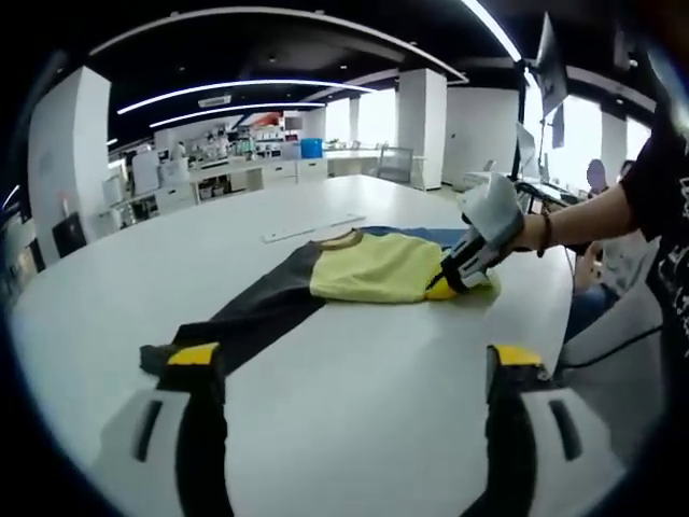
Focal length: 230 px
### Please estimate how far the white table located at column 355, row 431 lies from the thin white strip located at column 312, row 228. Answer in millimetres. A rough figure will do.
481 millimeters.

### depth from camera for the white table located at column 355, row 431
Answer in millimetres. A rough figure will do.
162 millimeters.

### How far is the point at column 356, row 210 located from the yellow garment located at column 378, row 268? Answer in millimetres. A rough figure will do.
368 millimeters.

